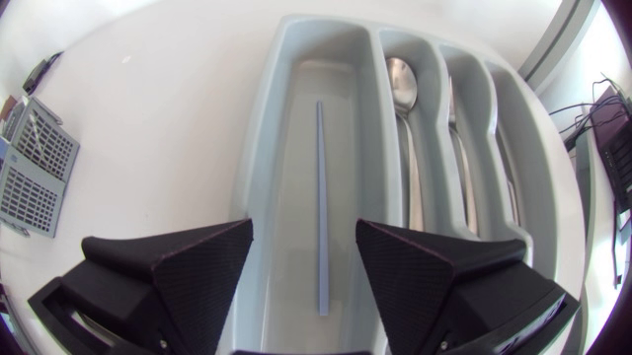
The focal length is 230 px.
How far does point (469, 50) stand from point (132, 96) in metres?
0.42

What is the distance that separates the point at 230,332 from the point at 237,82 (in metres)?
0.23

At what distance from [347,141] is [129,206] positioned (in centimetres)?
21.2

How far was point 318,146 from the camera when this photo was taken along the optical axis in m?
0.19

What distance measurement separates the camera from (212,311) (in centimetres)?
6.6

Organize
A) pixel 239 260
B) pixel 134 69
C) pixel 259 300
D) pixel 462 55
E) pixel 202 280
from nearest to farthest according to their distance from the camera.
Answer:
pixel 202 280
pixel 239 260
pixel 259 300
pixel 462 55
pixel 134 69

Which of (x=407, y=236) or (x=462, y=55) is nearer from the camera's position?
(x=407, y=236)

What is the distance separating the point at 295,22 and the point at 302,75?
5.8cm

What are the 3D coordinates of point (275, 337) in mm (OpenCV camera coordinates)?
(-22, 121, 123)

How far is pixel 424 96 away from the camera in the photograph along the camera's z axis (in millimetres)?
188

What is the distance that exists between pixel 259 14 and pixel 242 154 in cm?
29.1

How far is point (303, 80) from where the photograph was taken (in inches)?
8.55

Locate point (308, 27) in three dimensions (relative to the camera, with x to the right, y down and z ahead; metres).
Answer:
(0.002, -0.133, 0.185)

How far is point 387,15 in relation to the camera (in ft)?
0.99

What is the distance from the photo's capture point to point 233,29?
0.27 metres

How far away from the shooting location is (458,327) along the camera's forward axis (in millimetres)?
35

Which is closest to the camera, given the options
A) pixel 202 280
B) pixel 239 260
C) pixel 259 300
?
pixel 202 280

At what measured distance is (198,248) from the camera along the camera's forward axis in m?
0.06

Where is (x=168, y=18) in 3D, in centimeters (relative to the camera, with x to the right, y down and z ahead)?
(-28.3, -30.3, 31.8)

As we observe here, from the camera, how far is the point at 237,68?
0.23 metres

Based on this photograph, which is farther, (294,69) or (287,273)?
(294,69)

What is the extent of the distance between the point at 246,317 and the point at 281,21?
0.24 m
